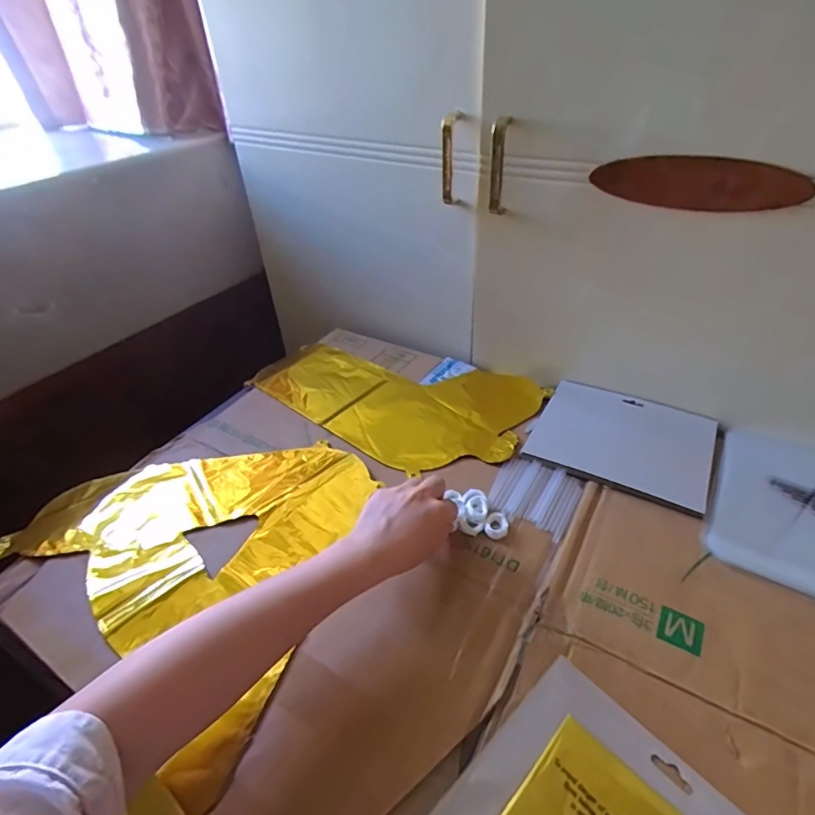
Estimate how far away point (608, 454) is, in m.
0.570
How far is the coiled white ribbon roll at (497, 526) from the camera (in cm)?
49.2
